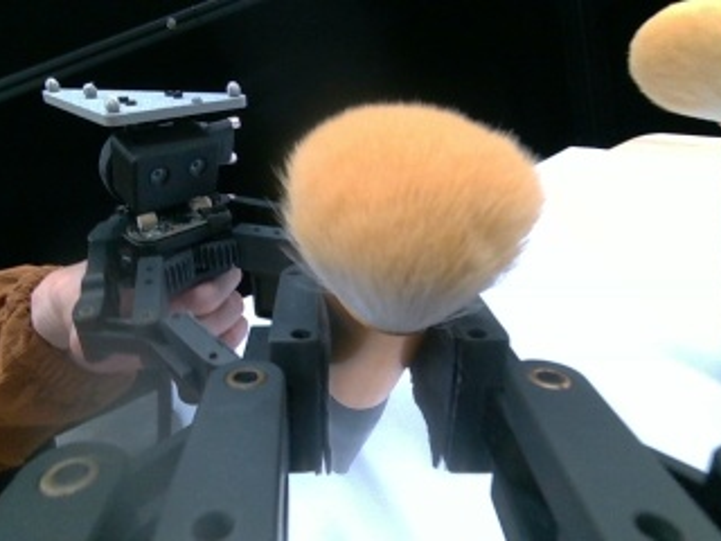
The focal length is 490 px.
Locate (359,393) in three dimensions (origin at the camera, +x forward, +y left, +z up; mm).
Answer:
(101, 0, -25)

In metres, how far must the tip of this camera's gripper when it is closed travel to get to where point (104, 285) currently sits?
0.118

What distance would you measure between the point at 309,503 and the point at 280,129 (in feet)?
2.923

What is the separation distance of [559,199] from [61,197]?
912 mm

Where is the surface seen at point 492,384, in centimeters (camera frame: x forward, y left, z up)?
(7.8, -2.0, -1.8)

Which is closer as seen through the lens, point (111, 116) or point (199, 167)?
point (111, 116)

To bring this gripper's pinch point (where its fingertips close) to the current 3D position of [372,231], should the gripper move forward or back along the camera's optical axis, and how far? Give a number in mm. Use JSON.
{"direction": "back", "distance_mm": 49}

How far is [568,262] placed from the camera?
1.257 ft

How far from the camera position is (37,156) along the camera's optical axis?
89.9 cm

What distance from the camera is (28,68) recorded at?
2.789 feet

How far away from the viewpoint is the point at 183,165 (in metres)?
0.216

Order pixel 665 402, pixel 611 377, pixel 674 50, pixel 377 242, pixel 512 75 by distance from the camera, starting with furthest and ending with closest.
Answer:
1. pixel 512 75
2. pixel 611 377
3. pixel 665 402
4. pixel 674 50
5. pixel 377 242

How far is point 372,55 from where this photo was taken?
41.35 inches

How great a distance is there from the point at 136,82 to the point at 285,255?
887mm

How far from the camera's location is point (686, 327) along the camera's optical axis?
288 mm

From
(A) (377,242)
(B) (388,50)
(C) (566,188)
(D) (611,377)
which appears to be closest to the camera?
(A) (377,242)

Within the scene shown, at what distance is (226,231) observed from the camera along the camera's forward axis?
0.758ft

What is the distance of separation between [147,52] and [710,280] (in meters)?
0.963

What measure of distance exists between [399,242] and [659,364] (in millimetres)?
265

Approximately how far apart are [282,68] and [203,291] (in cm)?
88.2

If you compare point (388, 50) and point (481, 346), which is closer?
point (481, 346)

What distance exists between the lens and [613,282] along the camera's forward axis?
344 mm

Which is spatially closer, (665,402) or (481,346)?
(481,346)

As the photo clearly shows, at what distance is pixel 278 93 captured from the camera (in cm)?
100.8

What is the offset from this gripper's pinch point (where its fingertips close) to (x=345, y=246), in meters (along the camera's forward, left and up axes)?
(-0.048, 0.002, 0.009)

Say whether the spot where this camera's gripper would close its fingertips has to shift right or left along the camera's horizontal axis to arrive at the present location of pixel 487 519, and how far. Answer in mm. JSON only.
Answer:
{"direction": "right", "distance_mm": 56}

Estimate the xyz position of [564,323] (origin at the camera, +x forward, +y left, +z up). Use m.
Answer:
(0.323, -0.129, -0.034)
